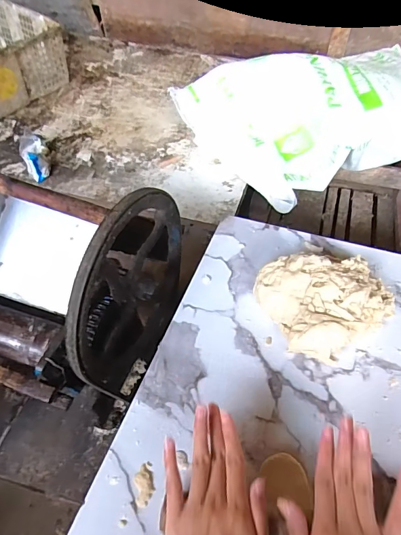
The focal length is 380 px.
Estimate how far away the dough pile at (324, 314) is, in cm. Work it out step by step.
Edge pixels: (264, 265), (336, 360)
True size ≈ 14.8 cm
Size in pixels = √((336 − 264)² + (360 − 265)²) = 119 px
Depth = focal length × true size ÷ size in pixels = 380 × 14.8 ÷ 119 = 47.3 cm
